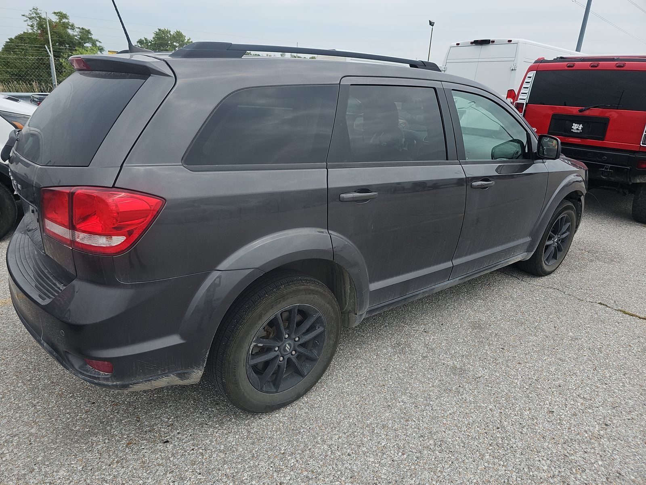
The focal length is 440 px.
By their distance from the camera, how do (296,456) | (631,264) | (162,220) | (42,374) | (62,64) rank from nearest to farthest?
(162,220) < (296,456) < (42,374) < (631,264) < (62,64)

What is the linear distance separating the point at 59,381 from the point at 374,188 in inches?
81.9

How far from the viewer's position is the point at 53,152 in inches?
74.1

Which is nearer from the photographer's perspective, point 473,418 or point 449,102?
point 473,418

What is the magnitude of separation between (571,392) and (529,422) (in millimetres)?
447

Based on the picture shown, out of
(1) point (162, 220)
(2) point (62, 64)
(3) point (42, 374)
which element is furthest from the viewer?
(2) point (62, 64)

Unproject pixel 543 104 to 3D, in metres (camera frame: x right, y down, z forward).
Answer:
(3.53, -2.21, 7.01)

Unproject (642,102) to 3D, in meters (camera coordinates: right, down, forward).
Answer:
(4.22, -1.84, 5.79)

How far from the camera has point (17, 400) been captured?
232 cm

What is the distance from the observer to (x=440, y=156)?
111 inches

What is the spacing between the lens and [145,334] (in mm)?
1802

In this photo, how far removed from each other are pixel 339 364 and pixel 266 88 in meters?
1.71

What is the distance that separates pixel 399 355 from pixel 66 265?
2.03 metres

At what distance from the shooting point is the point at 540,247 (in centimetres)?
407

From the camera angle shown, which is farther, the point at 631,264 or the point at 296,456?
the point at 631,264

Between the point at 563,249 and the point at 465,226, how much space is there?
6.52ft

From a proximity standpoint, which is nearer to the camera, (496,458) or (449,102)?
(496,458)

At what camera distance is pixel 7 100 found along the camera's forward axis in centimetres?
491

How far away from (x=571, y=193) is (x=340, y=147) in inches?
117

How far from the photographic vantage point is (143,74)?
6.04ft

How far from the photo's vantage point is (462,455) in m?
2.10

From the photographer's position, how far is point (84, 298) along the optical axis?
1.72 m

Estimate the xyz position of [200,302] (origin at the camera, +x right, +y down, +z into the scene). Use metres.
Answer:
(-0.52, 0.26, 1.86)
